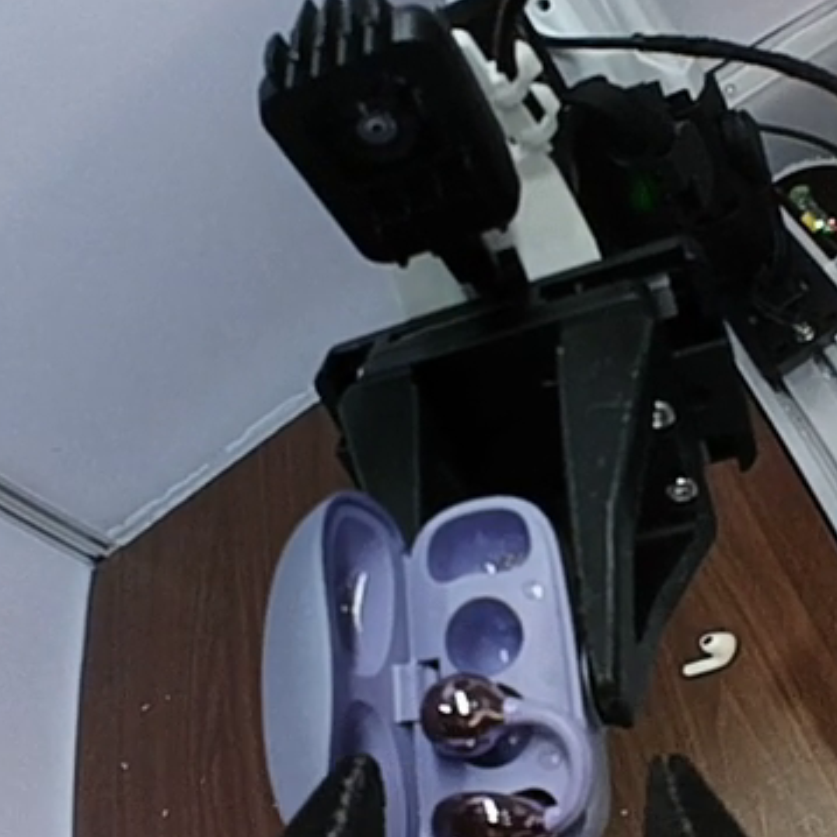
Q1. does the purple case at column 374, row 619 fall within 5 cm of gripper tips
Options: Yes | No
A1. Yes

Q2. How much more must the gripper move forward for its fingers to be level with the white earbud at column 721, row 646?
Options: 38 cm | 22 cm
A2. 22 cm

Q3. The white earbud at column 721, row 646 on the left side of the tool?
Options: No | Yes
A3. No

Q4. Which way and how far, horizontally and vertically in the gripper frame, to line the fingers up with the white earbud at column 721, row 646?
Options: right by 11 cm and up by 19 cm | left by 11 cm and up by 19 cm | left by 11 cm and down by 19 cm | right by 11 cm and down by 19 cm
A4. right by 11 cm and down by 19 cm

